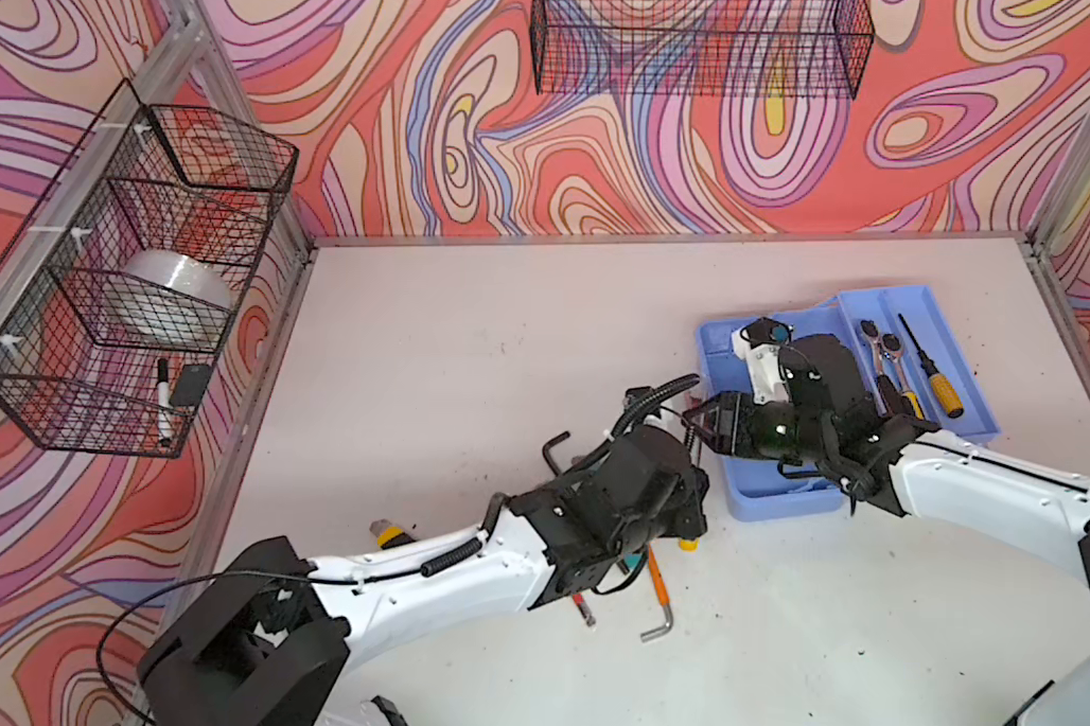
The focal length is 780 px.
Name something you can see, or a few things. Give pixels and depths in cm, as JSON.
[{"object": "silver tape roll", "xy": [176, 268], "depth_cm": 75.4}]
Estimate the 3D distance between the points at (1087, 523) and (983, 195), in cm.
84.8
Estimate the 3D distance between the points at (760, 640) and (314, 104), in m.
0.907
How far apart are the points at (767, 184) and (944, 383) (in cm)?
43.4
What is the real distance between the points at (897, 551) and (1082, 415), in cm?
34.9
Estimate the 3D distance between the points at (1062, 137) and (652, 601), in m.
0.897
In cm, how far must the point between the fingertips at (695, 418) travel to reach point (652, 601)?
21.1
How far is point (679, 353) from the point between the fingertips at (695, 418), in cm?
22.4
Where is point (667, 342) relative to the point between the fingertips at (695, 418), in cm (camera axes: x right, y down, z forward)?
-2.3, -7.8, 22.0
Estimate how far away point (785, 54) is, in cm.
104.6
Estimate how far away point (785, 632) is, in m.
0.856
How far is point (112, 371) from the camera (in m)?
0.761
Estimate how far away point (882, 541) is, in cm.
91.8
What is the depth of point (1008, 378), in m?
1.083
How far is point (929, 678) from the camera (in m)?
0.827
